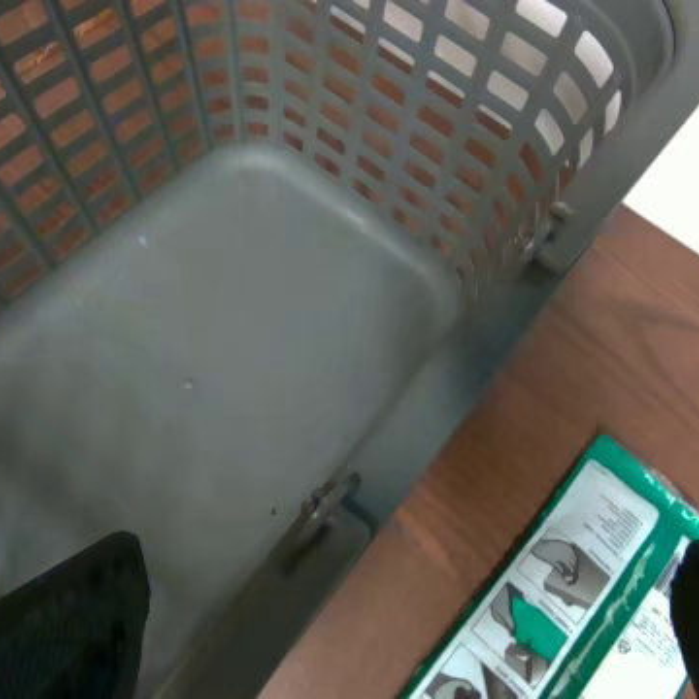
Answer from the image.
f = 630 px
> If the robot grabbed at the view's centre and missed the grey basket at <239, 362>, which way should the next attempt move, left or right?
left
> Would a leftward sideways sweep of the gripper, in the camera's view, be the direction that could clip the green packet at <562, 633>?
no
